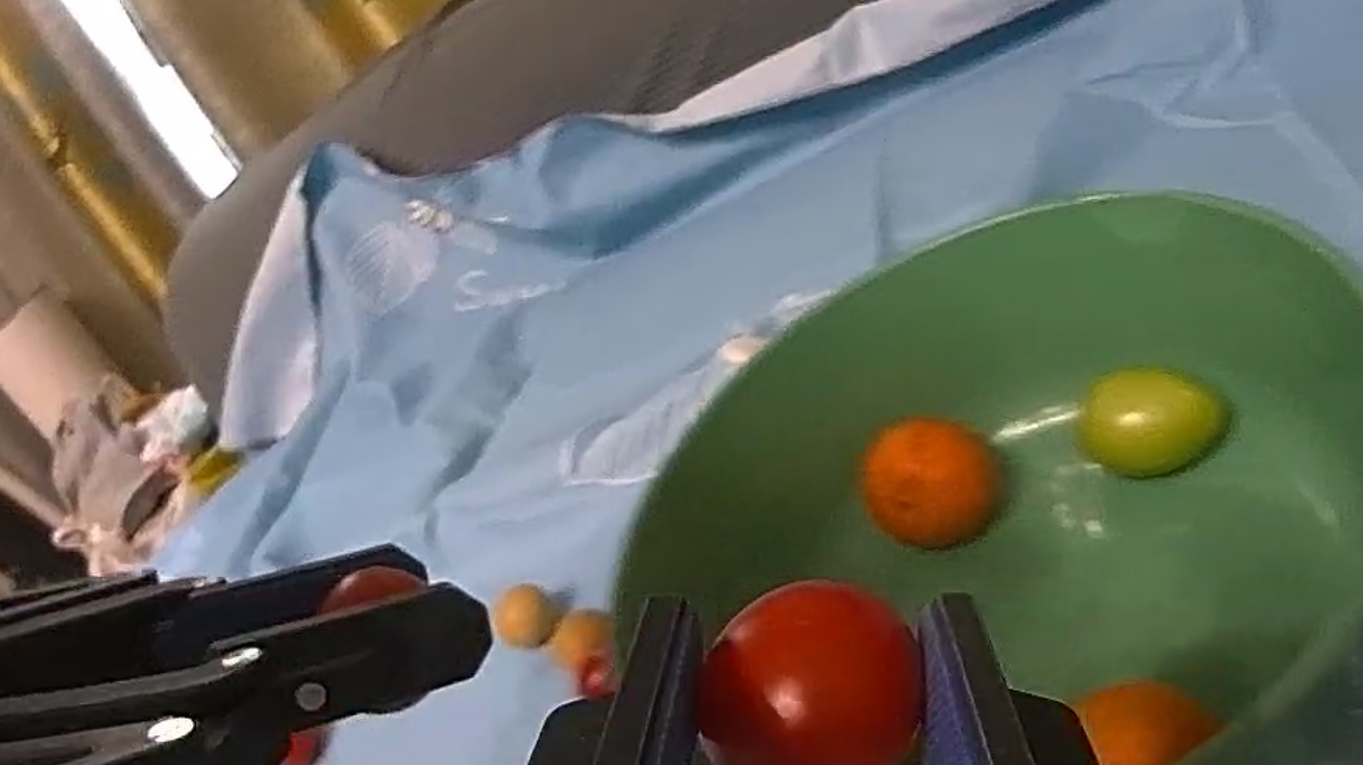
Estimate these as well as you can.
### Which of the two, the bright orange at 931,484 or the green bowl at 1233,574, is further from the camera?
Looks like the bright orange.

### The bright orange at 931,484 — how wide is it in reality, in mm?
Probably around 44 millimetres.

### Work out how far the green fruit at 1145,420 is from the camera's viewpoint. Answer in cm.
Roughly 27.0 centimetres.

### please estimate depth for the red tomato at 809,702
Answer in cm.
Somewhere near 11.0 centimetres.

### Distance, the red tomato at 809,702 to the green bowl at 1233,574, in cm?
Estimated: 17.4 centimetres.

